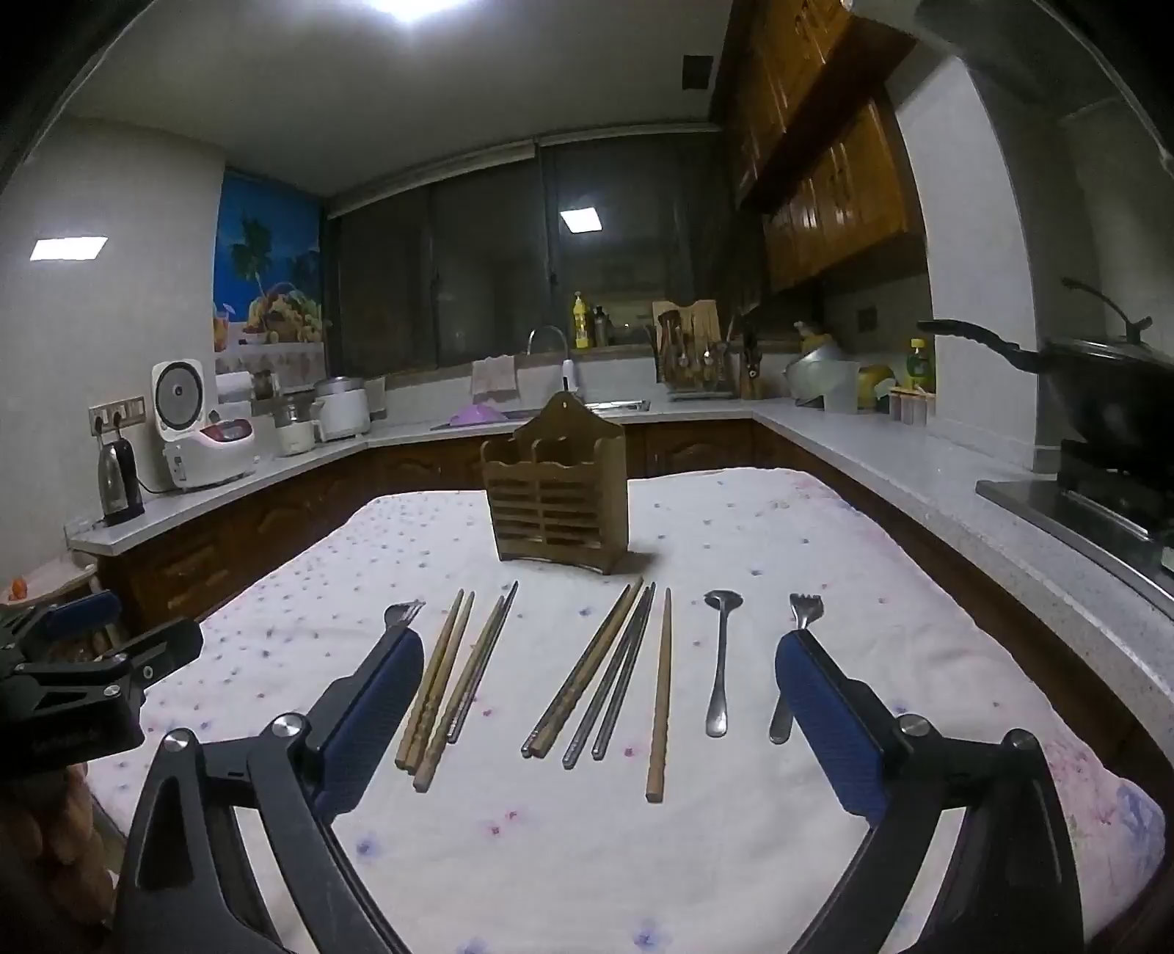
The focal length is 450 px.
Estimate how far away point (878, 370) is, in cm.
123.3
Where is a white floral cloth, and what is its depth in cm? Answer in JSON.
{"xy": [519, 856], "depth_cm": 16.4}
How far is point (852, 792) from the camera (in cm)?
6.1
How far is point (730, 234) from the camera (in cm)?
183.7
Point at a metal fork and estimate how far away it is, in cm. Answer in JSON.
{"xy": [808, 607], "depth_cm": 34.6}
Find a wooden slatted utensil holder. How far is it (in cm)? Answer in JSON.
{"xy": [556, 481], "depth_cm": 45.9}
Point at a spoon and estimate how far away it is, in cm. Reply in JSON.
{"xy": [723, 601], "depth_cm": 38.2}
